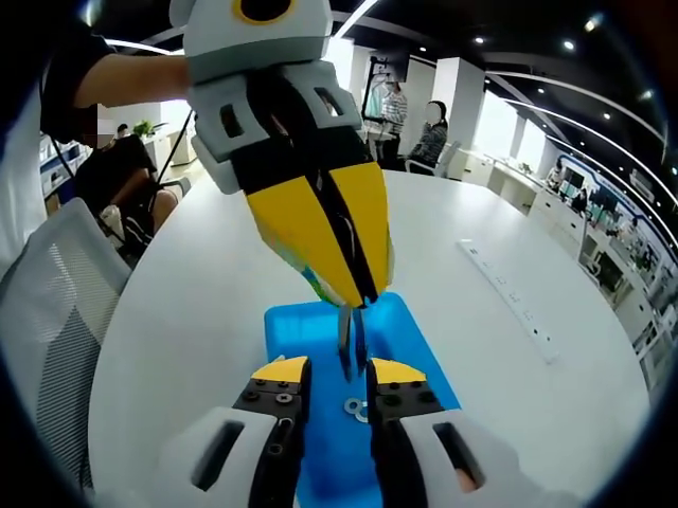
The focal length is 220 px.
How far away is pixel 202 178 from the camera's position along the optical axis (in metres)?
0.530

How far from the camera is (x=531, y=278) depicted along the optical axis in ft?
1.118

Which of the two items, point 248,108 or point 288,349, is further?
point 288,349

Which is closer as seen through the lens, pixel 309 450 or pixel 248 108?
pixel 248 108

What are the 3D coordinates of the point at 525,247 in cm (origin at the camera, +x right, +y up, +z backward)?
(49.8, 3.2, -45.1)

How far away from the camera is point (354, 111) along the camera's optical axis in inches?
3.43

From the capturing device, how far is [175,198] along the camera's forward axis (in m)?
0.605

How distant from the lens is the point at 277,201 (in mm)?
68

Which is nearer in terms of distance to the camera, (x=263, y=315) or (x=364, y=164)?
(x=364, y=164)

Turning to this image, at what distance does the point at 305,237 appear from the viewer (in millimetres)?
68

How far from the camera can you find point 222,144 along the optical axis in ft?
0.227

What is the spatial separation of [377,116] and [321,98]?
1841 mm

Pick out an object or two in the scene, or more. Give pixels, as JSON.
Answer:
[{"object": "container", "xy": [408, 360]}]

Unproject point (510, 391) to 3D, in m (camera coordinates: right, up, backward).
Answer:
(0.192, -0.150, -0.166)

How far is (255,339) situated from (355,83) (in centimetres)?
417.9

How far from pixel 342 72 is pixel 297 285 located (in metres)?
4.108

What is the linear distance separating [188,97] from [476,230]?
1.848 feet

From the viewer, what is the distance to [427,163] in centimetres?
186.7
